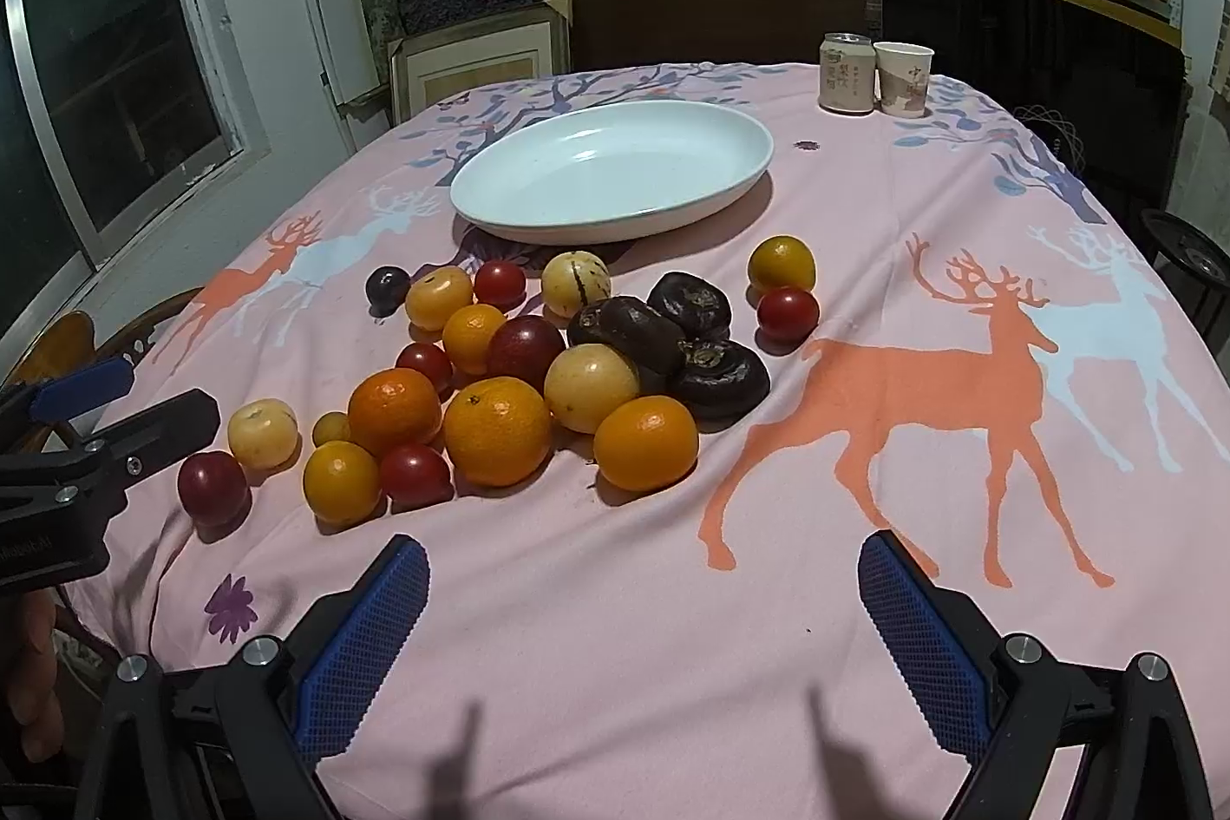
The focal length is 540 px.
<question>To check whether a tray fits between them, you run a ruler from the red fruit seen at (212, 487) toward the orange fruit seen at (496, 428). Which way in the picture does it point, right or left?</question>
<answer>right</answer>
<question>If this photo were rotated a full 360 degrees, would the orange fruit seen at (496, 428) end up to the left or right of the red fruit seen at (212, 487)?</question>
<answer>right</answer>
